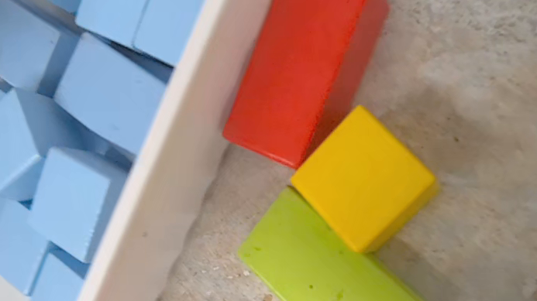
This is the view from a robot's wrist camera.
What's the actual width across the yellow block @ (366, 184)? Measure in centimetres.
Just about 3.3 centimetres.
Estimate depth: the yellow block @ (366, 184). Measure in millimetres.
154 millimetres from the camera.
